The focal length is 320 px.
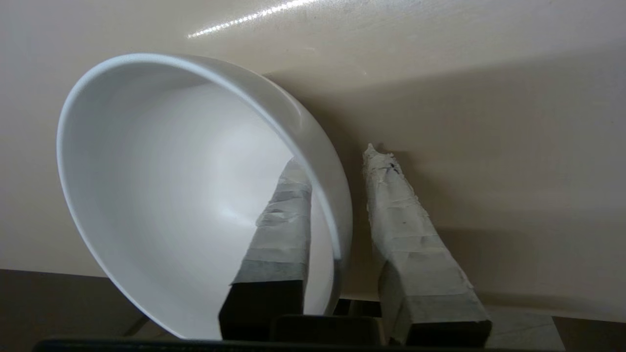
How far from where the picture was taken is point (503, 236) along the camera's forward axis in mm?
138

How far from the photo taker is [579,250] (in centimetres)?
12.7
